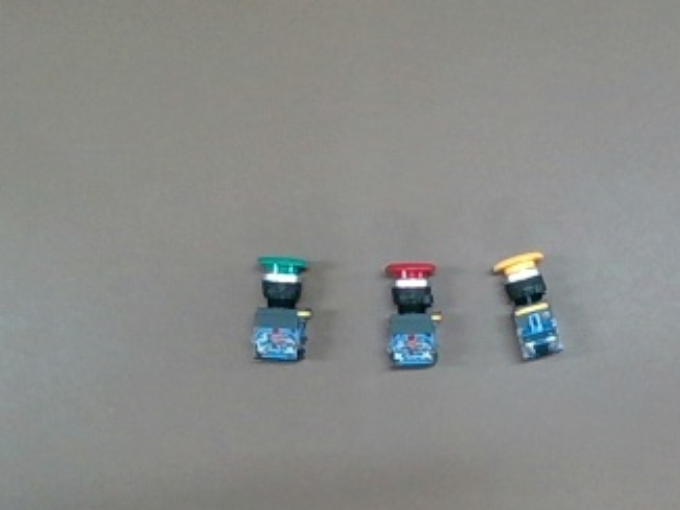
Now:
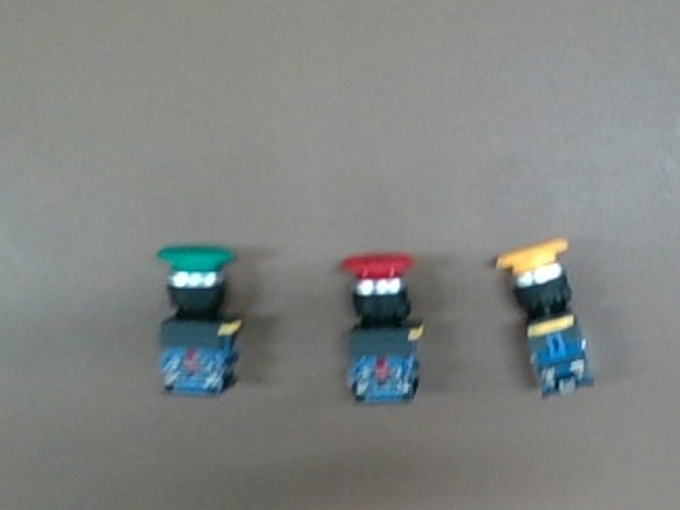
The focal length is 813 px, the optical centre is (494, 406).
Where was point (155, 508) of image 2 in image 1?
[238, 452]
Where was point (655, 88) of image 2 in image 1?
[603, 153]
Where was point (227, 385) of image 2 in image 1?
[299, 357]
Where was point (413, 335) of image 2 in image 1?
[434, 318]
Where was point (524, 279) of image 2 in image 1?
[512, 277]
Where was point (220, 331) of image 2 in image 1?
[298, 315]
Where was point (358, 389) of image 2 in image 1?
[395, 357]
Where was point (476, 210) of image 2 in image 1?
[479, 234]
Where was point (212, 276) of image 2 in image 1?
[293, 277]
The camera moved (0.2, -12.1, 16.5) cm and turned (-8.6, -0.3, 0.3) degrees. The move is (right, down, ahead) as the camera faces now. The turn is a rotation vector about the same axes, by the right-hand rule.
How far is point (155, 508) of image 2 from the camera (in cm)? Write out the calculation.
In image 1: (238, 452)
Lens distortion: small
With the camera's turn undone = (238, 452) rotated by (8.6, 0.3, -0.3) degrees = (242, 331)
Shift in y = 331 - 508 = -177 px
Pixels from centre = 331 - 406 = -75 px
Depth = (focal length × move down - pixels from centre × move ahead) / shift = (813 × (-12.1) - (-75) × 16.5) / (-177) = (-9837.3 - (-1237.5)) / (-177) = -8599.8 / (-177) = 48.6 cm
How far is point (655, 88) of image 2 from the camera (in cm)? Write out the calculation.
In image 1: (603, 153)
Lens distortion: small
With the camera's turn undone = (603, 153) rotated by (8.6, 0.3, -0.3) degrees = (612, 11)
Shift in y = 11 - 88 = -77 px
Pixels from centre = 11 - 406 = -395 px
Depth = (focal length × move down - pixels from centre × move ahead) / shift = (813 × (-12.1) - (-395) × 16.5) / (-77) = (-9837.3 - (-6517.5)) / (-77) = -3319.8 / (-77) = 43.1 cm
